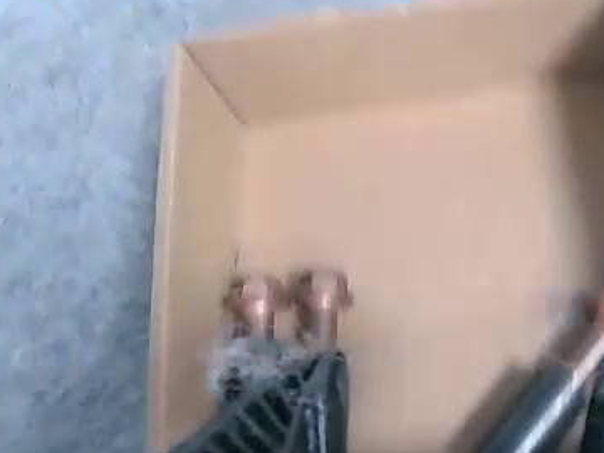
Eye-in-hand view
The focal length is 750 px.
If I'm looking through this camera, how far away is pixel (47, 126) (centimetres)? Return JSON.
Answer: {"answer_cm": 32.5}
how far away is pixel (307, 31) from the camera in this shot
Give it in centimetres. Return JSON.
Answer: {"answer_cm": 24.9}
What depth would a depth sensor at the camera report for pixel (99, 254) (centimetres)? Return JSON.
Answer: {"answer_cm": 28.9}
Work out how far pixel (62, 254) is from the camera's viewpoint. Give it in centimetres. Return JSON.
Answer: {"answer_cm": 29.3}
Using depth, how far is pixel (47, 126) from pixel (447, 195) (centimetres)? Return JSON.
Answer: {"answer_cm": 16.8}
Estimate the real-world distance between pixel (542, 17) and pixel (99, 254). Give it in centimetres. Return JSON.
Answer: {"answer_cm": 17.8}
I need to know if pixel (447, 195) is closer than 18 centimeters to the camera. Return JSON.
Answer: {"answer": false}
